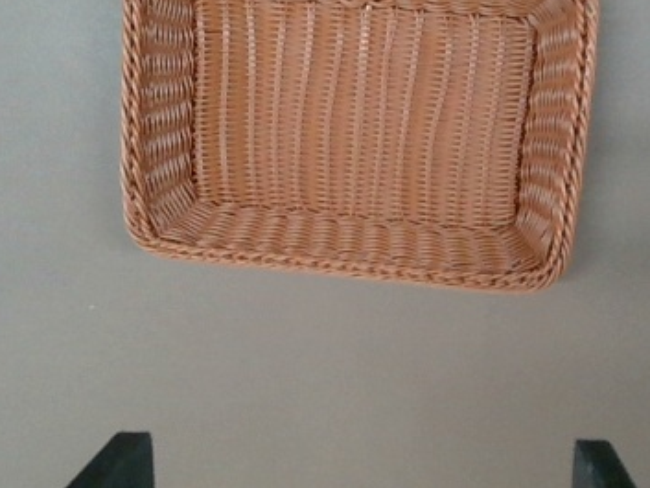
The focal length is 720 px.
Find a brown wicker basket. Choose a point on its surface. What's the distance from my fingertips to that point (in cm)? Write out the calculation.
Where the fingertips would meet: pixel (364, 478), depth ≈ 16.4 cm
Brown wicker basket: pixel (359, 109), depth ≈ 58.7 cm
Ahead = object depth − fingertip depth = 58.7 − 16.4 = 42.3 cm
Right of the fingertips ≈ -3.0 cm
Down from the fingertips ≈ -14.4 cm
Total distance = √(ahead² + right² + down²) = √(42.3² + (-3.0)² + (-14.4)²) = 44.8 cm
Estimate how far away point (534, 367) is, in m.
0.626
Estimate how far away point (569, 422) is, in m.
0.635
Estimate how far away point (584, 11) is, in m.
0.509
